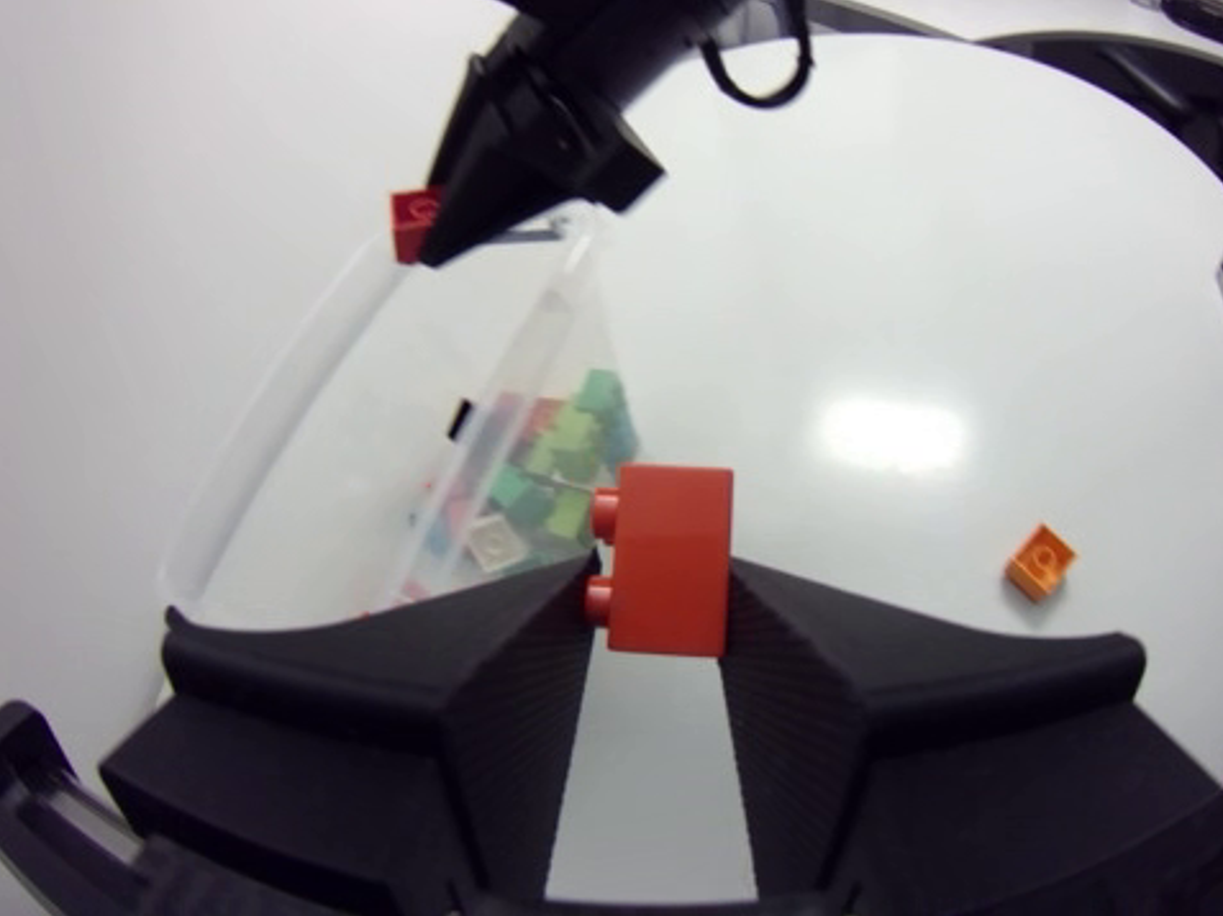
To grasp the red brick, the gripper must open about 2.1 cm.
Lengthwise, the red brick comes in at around 3.4 cm.
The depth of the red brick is 10.0 cm.
